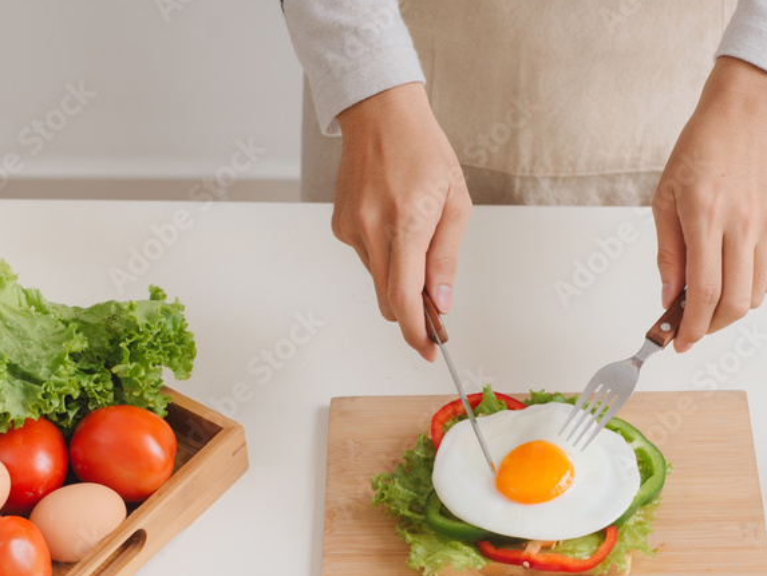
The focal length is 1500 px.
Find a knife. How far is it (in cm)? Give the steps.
Pixel: (455, 378)
Edges: (423, 290), (494, 474)
Size in pixels = √((494 − 423)² + (474 − 290)²) = 197 px
Real size ≈ 11.3 cm
Depth = focal length × real size / size in pixels = 1500 × 11.3 / 197 = 86.0 cm
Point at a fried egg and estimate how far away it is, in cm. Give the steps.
Pixel: (534, 474)
Edges: (433, 466), (639, 485)
Size in pixels = √((639 − 433)² + (485 − 466)²) = 207 px
Real size ≈ 11.6 cm
Depth = focal length × real size / size in pixels = 1500 × 11.6 / 207 = 84.1 cm
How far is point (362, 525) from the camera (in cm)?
86.3
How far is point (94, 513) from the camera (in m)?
0.811
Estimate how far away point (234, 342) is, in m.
0.969
